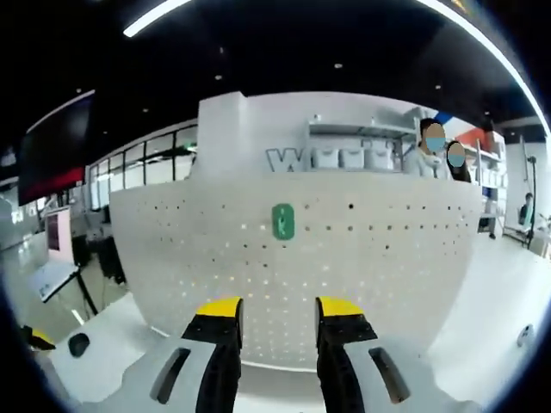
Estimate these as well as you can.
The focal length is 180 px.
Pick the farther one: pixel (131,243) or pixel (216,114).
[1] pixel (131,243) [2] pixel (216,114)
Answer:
2
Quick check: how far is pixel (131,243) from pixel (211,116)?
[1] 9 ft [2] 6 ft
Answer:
1
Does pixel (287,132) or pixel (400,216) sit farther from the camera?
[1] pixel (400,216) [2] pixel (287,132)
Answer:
2
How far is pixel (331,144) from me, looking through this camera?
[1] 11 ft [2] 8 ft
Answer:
2
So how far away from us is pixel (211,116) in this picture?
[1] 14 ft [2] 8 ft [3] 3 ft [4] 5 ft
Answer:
2
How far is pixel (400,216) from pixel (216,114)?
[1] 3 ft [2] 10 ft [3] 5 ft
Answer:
2
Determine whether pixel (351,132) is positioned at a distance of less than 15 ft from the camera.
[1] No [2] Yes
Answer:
2
